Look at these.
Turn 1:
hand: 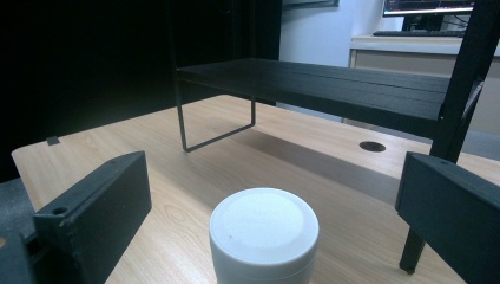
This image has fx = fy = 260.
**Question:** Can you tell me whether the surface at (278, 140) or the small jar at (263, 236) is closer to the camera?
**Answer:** I'd say the small jar at (263, 236).

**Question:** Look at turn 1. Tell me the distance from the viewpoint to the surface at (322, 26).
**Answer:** It's about 165.8 cm away.

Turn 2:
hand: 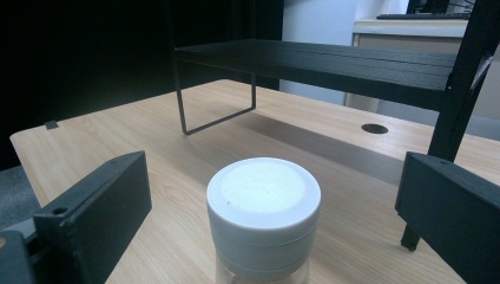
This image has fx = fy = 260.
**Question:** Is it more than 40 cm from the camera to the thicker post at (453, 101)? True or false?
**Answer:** false

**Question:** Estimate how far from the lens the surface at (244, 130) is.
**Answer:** Maybe 56.7 cm.

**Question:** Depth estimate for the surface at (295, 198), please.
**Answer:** Close to 12.0 cm.

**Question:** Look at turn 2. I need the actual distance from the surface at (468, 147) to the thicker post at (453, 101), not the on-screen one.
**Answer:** approx 38.4 cm

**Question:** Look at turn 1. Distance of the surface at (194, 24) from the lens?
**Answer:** It's about 162.9 cm away.

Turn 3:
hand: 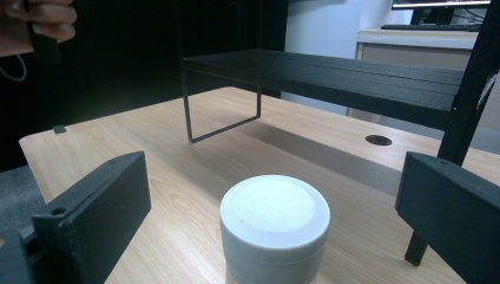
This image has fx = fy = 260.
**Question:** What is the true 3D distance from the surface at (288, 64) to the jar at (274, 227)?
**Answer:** My estimate is 34.3 cm.

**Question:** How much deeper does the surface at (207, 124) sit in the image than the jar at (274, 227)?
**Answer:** by 52.8 cm

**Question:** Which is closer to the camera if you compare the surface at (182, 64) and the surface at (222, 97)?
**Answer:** It looks like the surface at (182, 64) is nearer.

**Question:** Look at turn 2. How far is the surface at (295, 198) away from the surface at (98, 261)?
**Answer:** It's about 8.1 cm.

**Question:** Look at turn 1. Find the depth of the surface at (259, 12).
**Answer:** It's about 171.3 cm away.

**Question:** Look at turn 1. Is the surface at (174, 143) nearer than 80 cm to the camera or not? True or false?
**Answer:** true

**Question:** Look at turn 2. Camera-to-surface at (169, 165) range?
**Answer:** Somewhere near 44.5 cm.

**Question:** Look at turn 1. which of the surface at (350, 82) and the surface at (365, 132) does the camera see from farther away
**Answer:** It's the surface at (365, 132).

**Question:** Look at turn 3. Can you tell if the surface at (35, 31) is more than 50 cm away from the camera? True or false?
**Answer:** false

